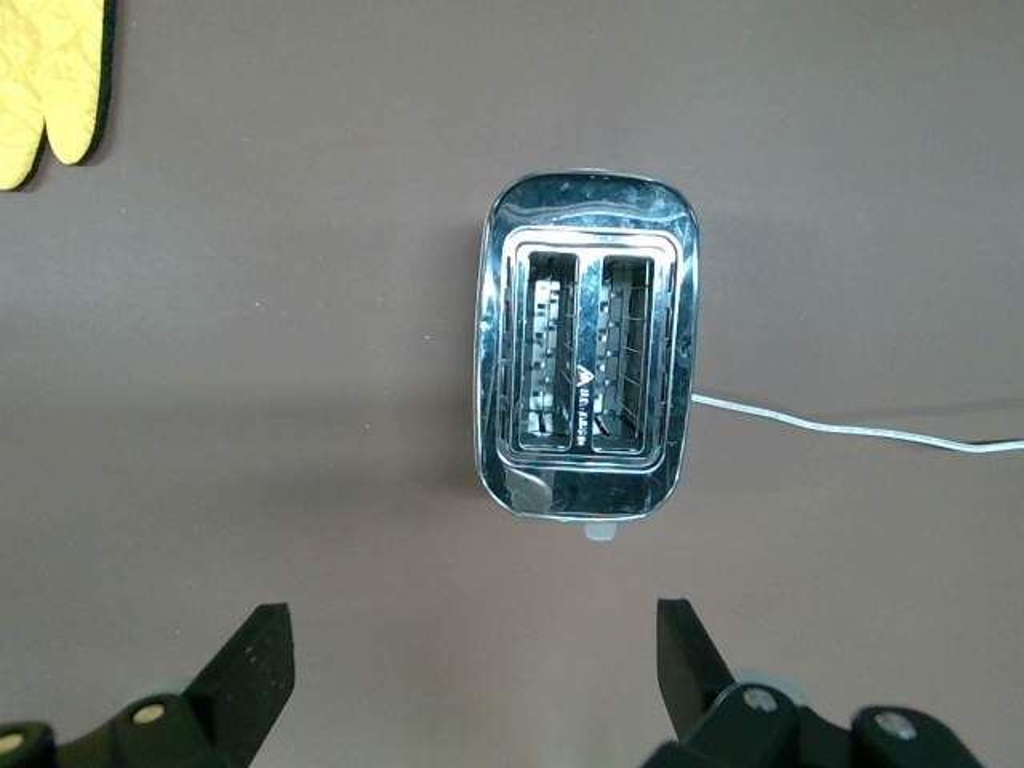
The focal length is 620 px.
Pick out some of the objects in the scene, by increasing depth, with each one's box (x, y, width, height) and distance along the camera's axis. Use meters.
- silver toaster: [474, 170, 224, 356]; 0.429 m
- yellow oven mitt: [0, 0, 115, 190]; 0.583 m

